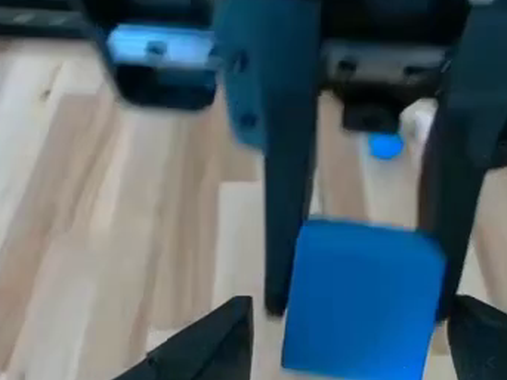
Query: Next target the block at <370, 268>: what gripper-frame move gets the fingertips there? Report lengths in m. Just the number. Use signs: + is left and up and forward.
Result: [-0.003, 0.012, 0.001]
